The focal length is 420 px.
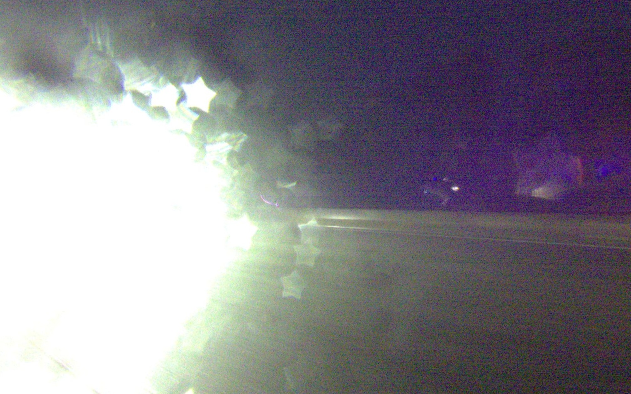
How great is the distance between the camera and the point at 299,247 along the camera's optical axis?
38.2ft

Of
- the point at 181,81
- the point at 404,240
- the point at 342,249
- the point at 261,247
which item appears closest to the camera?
the point at 181,81

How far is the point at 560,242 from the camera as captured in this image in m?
11.5

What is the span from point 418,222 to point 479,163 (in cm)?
4275

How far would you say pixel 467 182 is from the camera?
201 feet

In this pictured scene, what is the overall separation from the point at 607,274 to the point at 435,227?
756 cm

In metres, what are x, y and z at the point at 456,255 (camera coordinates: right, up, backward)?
(3.22, -1.29, -9.41)

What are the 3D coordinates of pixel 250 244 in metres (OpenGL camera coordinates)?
(-1.94, -1.37, -12.52)

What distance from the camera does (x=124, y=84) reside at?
52.6 inches

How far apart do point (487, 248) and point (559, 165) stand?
129 ft

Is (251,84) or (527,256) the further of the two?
(527,256)

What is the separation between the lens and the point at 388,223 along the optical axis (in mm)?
16030

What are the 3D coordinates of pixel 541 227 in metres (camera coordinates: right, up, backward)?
(6.80, -0.88, -12.36)

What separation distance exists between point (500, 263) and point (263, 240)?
7.19 m

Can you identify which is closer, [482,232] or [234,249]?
[234,249]

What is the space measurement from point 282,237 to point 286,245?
7.71 ft

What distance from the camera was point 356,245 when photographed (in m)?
11.9

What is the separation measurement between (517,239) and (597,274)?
5420 mm

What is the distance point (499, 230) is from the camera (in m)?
13.1

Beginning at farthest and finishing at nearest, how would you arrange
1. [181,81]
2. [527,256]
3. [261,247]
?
[261,247] → [527,256] → [181,81]

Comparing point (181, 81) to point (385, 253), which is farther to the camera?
point (385, 253)

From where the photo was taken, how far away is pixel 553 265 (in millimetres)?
8090

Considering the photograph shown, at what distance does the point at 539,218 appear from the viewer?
12.4 metres
